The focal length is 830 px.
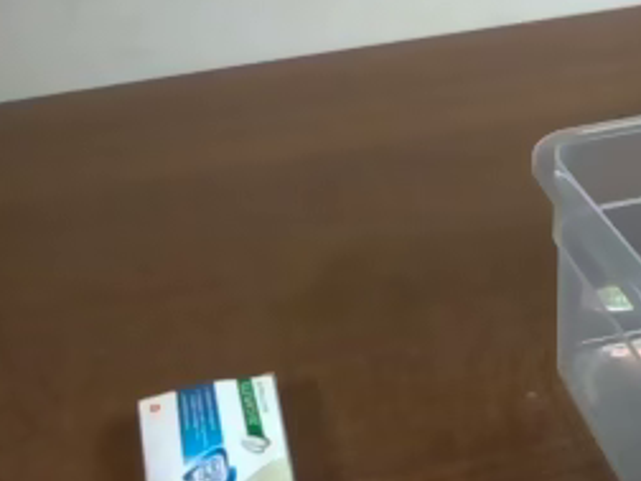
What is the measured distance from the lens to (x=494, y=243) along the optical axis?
41.2 centimetres

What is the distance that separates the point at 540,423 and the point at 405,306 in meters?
0.083

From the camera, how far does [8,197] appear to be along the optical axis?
482mm

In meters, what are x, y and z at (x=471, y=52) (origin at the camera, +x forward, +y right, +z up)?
(0.594, 0.109, 0.137)

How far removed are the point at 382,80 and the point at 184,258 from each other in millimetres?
224

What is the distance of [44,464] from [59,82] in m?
0.347

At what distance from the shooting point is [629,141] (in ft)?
0.967

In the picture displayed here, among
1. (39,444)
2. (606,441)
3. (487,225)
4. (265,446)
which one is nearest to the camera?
(265,446)

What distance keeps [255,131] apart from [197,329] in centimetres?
18.4

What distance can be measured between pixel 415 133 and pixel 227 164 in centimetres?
11.6

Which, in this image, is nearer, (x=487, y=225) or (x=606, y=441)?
(x=606, y=441)

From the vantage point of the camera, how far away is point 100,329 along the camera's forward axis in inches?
14.98

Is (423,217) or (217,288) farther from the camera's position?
(423,217)

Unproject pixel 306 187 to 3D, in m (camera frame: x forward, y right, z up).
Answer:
(0.467, -0.009, 0.031)

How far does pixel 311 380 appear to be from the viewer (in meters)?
0.346

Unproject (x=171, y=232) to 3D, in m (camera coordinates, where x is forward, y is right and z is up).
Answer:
(0.439, -0.080, 0.005)

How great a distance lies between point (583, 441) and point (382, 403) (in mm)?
75

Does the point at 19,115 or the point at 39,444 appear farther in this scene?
the point at 19,115

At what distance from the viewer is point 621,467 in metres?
0.299

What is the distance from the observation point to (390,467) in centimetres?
30.9

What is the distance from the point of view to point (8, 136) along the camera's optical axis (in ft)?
1.796

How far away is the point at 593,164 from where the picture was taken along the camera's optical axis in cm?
29.7

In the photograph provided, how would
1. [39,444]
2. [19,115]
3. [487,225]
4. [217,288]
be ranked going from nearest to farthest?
[39,444] < [217,288] < [487,225] < [19,115]
